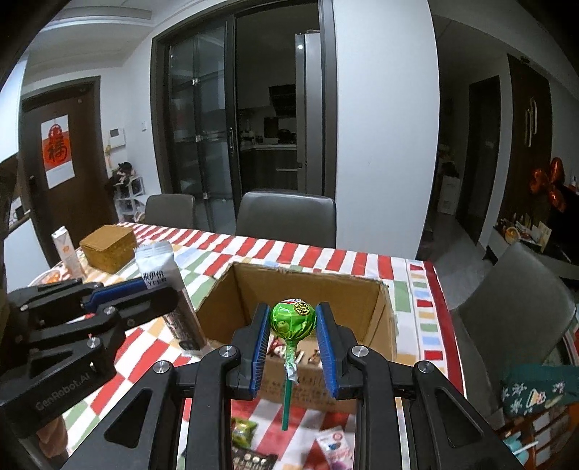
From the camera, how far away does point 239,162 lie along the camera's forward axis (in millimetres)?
1547

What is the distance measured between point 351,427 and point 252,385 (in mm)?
287

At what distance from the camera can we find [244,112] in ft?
10.636

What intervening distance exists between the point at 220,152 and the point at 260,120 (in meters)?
2.230

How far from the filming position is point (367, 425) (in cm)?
4.5

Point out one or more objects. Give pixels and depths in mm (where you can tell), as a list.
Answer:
- woven brown box [108,248]: 525 mm
- green lollipop [293,322]: 109 mm
- small carton [67,251]

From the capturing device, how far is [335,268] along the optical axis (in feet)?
1.892

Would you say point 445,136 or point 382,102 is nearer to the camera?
point 382,102

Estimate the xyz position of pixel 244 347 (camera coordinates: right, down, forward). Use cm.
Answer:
(-1.9, 3.9, 8.1)

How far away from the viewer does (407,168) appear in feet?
3.642

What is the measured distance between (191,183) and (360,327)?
1.907 meters

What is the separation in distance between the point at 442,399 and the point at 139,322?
13.9 cm

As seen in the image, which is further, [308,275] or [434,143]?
[434,143]

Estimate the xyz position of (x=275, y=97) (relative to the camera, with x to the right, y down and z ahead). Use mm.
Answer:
(-269, -2387, 2933)

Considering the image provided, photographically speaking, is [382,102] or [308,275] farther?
[382,102]

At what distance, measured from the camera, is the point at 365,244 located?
1.446 metres

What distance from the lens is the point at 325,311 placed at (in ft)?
0.355

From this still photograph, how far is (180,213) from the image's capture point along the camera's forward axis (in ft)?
2.798
